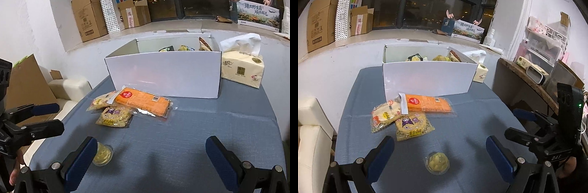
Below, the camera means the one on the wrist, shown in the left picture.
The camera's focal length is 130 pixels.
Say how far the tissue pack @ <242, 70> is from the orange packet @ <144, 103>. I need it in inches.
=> 11.0 in
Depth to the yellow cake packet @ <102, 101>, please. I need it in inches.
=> 12.3 in
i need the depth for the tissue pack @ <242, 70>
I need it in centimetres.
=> 28.8 cm
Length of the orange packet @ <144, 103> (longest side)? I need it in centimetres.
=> 12.6 cm
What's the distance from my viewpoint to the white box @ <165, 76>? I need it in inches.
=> 11.8 in
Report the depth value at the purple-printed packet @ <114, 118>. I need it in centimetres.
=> 28.1 cm
